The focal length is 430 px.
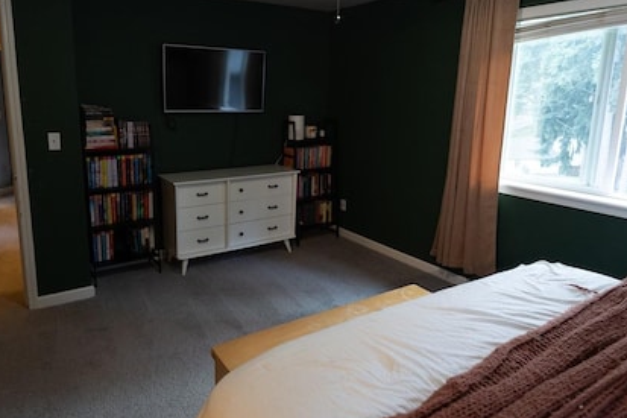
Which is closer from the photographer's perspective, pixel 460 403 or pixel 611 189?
pixel 460 403

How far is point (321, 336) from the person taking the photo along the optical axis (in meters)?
1.39

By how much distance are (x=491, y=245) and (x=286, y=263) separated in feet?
5.22

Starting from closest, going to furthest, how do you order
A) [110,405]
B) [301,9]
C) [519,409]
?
[519,409] → [110,405] → [301,9]

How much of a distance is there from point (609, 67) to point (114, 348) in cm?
328

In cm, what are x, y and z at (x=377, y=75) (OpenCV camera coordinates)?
(56, -122, 388)

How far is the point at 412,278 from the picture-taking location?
3.55 m

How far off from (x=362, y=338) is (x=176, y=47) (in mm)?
2936

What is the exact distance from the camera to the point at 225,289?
3206mm

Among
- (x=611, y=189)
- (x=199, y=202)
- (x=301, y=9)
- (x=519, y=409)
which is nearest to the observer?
(x=519, y=409)

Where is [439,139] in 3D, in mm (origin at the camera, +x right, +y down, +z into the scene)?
(972, -559, 3456)

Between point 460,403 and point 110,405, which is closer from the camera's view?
point 460,403

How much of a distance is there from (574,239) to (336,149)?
7.04ft

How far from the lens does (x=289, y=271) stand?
11.8 feet

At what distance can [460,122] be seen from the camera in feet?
10.4

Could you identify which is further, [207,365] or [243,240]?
[243,240]

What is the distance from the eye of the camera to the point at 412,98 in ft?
11.8

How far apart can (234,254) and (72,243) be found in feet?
4.62

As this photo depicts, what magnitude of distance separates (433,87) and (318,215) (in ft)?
5.47

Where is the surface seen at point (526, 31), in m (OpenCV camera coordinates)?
(1.37, -1.16, 2.85)

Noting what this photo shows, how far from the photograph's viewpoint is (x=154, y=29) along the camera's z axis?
3339mm

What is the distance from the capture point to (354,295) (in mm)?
3221

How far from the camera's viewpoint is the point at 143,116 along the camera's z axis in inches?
136
